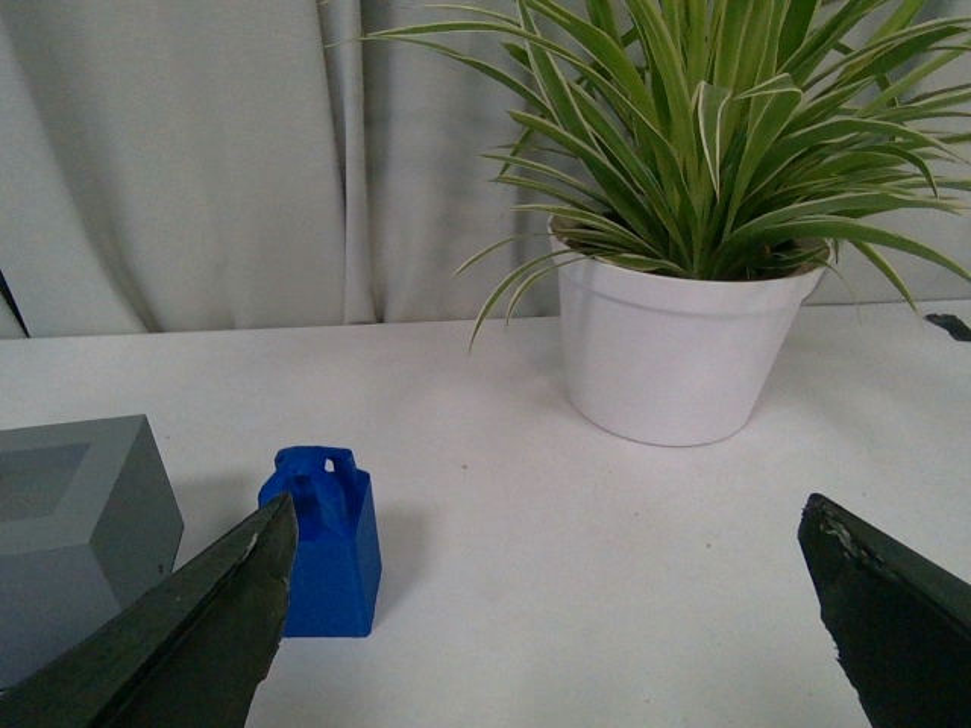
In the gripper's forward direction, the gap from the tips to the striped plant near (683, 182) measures 30.0 centimetres.
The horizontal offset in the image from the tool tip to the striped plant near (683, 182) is 11.1 centimetres to the right.
